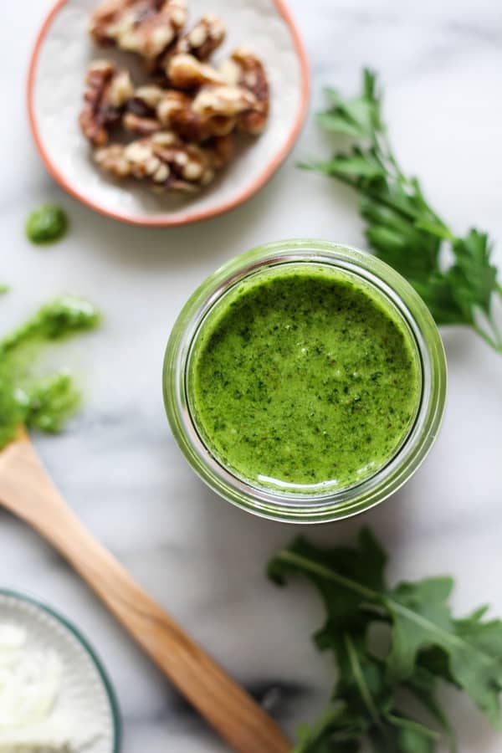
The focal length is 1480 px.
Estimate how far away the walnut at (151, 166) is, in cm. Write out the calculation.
Edge pixels: (94, 150), (218, 173)
Actual span: about 4.1 cm
Apparent span = sqrt((218 - 94)^2 + (173 - 150)^2) = 126 px
Depth = focal length * actual span / apparent span = 1480 * 4.1 / 126 = 48.2 cm
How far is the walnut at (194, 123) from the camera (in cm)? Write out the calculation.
Edge pixels: (159, 100), (227, 135)
Actual span: about 2.5 cm
Apparent span = sqrt((227 - 159)^2 + (135 - 100)^2) = 76 px
Depth = focal length * actual span / apparent span = 1480 * 2.5 / 76 = 48.7 cm
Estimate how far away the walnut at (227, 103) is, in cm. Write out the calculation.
Edge pixels: (192, 101), (255, 101)
Actual span: about 2.0 cm
Apparent span = 255 - 192 = 63 px
Depth = focal length * actual span / apparent span = 1480 * 2.0 / 63 = 47.0 cm
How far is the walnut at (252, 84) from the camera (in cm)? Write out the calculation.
Edge pixels: (235, 49), (260, 134)
Actual span: about 2.9 cm
Apparent span = sqrt((260 - 235)^2 + (134 - 49)^2) = 89 px
Depth = focal length * actual span / apparent span = 1480 * 2.9 / 89 = 48.2 cm
